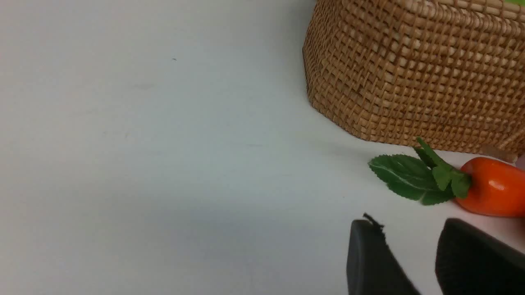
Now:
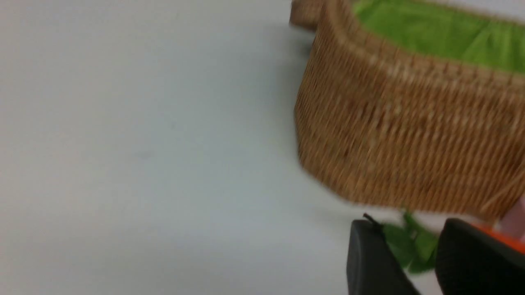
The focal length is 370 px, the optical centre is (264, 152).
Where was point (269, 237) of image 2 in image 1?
[277, 174]
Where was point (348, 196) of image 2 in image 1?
[359, 134]
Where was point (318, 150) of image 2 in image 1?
[330, 87]
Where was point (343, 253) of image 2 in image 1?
[352, 190]
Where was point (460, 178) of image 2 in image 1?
[478, 117]
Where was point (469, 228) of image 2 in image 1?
on the gripper
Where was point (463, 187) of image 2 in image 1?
[480, 126]
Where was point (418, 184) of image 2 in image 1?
[433, 122]
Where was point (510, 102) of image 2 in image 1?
out of view
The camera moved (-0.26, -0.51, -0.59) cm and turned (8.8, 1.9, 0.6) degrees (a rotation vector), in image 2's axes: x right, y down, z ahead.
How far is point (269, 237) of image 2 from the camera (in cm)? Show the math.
Match in image 1: (277, 174)
Lens distortion: small
With the camera's turn undone = (277, 174) rotated by (-8.8, -1.9, -0.6) degrees = (265, 232)
Parallax in y = 232 - 237 = -5 px, too small to triangulate
Depth by eye ≈ 27.7 cm
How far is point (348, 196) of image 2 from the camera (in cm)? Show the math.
Match in image 1: (359, 134)
Lens distortion: small
With the camera's turn undone = (359, 134) rotated by (-8.8, -1.9, -0.6) degrees = (346, 190)
Parallax in y = 190 - 196 = -6 px, too small to triangulate
Depth by eye ≈ 30.9 cm
